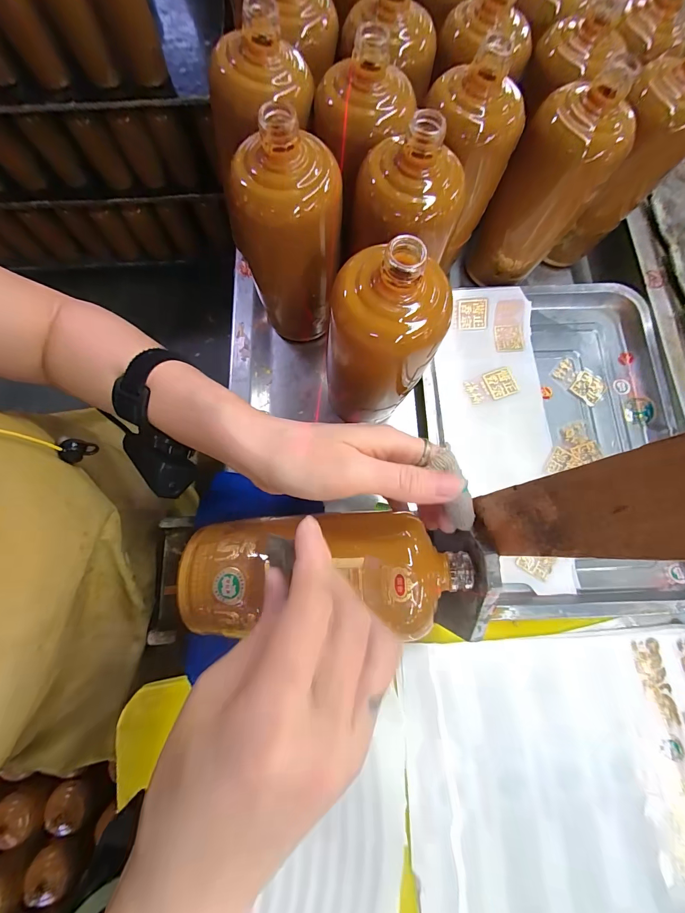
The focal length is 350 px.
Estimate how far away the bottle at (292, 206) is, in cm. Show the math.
Endpoints: (284, 102), (284, 339)
Real size ≈ 20.9 cm
Size in pixels = 339 − 102 = 237 px
Depth = focal length × real size ÷ size in pixels = 350 × 20.9 ÷ 237 = 30.9 cm
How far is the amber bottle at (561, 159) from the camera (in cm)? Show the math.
Endpoints: (632, 69), (468, 277)
Real size ≈ 25.7 cm
Size in pixels = √((632 − 468)² + (277 − 69)²) = 265 px
Depth = focal length × real size ÷ size in pixels = 350 × 25.7 ÷ 265 = 33.9 cm
